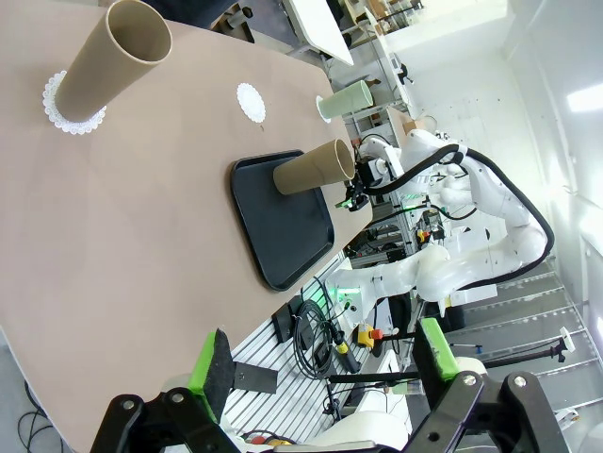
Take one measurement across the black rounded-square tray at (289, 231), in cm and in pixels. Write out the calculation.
Physical span ≈ 26.3 cm
Opposite edges: (263, 156), (304, 271)
Span in pixels = √((304 − 263)² + (271 − 156)²) = 122 px
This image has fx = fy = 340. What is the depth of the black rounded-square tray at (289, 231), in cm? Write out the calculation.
Depth = focal length × physical span / span in pixels = 340 × 26.3 / 122 = 73.3 cm
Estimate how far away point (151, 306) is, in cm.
41.2
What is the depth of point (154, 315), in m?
0.413
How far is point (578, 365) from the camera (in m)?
2.658
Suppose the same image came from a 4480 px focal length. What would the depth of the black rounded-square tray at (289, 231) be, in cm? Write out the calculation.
Depth = focal length × physical span / span in pixels = 4480 × 26.3 / 122 = 965.8 cm
